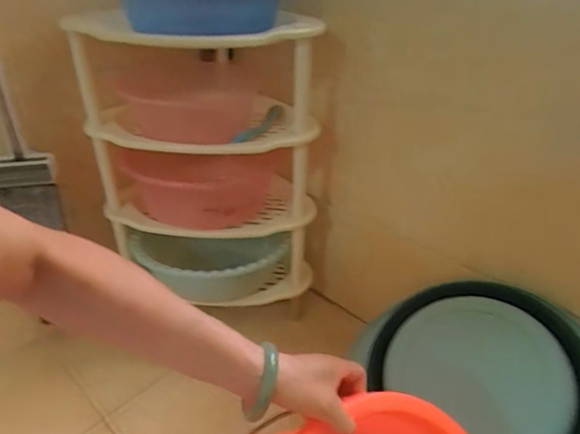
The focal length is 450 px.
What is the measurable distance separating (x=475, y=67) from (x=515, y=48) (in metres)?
0.106

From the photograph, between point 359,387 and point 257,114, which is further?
point 257,114

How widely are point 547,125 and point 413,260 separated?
47.2 centimetres

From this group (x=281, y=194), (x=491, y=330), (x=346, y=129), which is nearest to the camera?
(x=491, y=330)

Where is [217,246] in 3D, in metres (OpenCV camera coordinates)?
(-0.199, 0.082, 1.246)

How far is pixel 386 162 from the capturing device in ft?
2.977

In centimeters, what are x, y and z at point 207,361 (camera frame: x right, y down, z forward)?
(-6.9, 12.1, 38.2)

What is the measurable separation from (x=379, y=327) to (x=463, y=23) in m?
0.560

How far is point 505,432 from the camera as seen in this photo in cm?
65.0

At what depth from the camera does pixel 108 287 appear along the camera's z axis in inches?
14.85

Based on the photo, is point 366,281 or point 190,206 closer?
point 190,206

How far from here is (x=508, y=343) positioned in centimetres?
72.0

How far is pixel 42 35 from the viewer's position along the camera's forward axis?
80.9cm

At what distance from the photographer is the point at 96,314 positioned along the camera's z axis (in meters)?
0.381

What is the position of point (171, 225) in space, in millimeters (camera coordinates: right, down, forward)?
(-253, 17, 966)

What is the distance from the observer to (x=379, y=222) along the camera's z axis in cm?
102.0

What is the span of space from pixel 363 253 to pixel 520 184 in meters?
0.448

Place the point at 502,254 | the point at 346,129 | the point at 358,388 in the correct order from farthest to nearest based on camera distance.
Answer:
1. the point at 346,129
2. the point at 502,254
3. the point at 358,388

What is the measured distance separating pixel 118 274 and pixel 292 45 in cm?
58.0

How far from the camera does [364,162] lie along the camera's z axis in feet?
3.100

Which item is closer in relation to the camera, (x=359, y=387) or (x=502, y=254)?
(x=359, y=387)

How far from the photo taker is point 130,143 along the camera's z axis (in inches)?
33.18

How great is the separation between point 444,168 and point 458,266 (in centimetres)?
22.1
